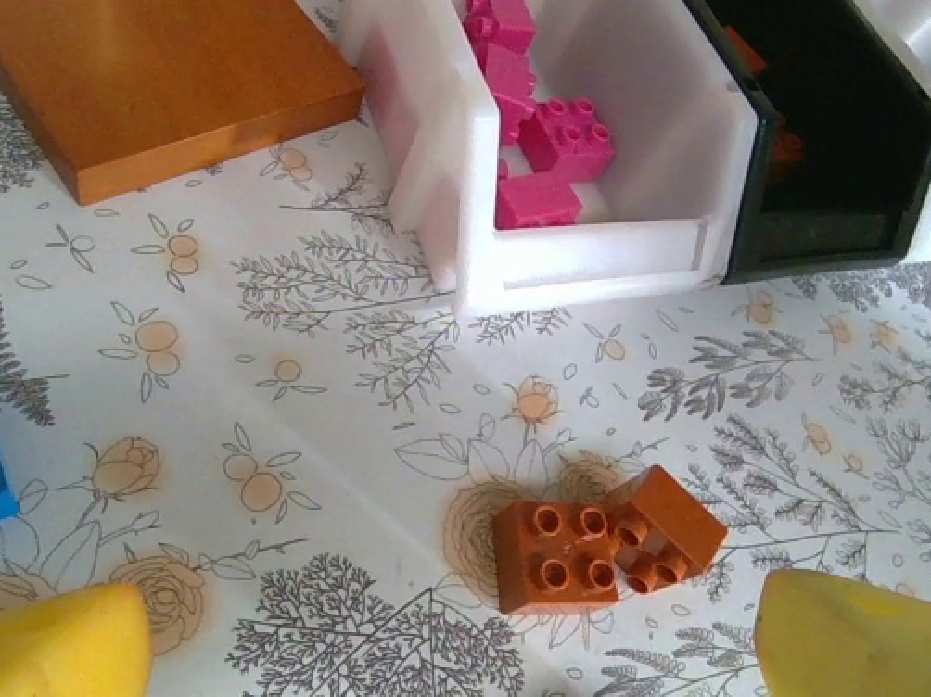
With sorted(objs, key=lambda o: o.x), would the white container near (620, 41) appear before or after a detection at the image's centre column?
After

If I push the white container near (620, 41) from its right side, will it move toward the centre or away from the centre of the photo?
Toward the centre

